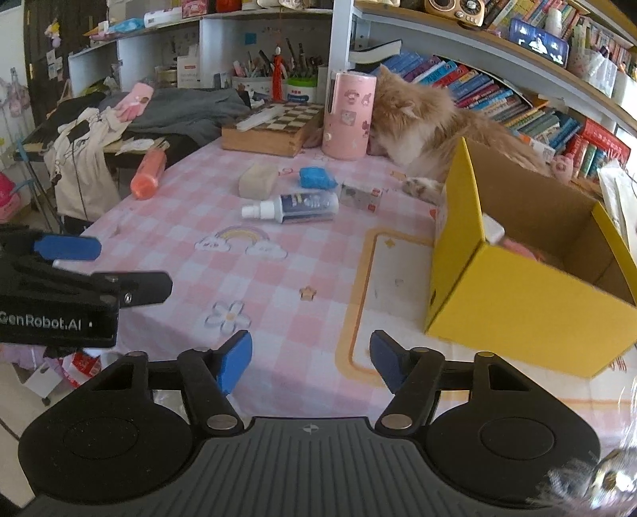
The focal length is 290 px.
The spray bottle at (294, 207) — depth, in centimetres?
approximately 33.8 cm
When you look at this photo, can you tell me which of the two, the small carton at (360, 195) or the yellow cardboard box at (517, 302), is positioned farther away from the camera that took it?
the small carton
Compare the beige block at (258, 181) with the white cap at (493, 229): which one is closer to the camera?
the white cap
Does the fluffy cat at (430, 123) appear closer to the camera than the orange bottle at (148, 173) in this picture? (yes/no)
no
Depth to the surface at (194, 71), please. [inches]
approximately 28.6 in
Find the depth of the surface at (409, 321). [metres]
approximately 0.260 m
